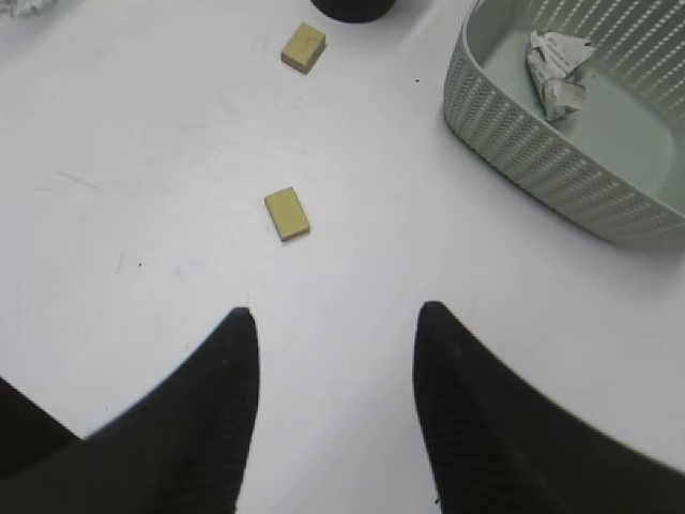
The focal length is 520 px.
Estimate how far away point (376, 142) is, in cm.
38.3
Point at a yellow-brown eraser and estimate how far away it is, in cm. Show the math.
Pixel: (301, 54)
Edge pixels: (292, 66), (316, 30)
Apparent size = √((316 - 292)² + (66 - 30)²) = 43 px
Actual size ≈ 3.3 cm
Depth = focal length · actual size / apparent size = 520 · 3.3 / 43 = 39.9 cm
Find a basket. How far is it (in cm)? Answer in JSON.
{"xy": [638, 88], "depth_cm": 40.8}
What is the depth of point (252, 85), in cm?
38.4
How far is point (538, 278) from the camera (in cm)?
36.9
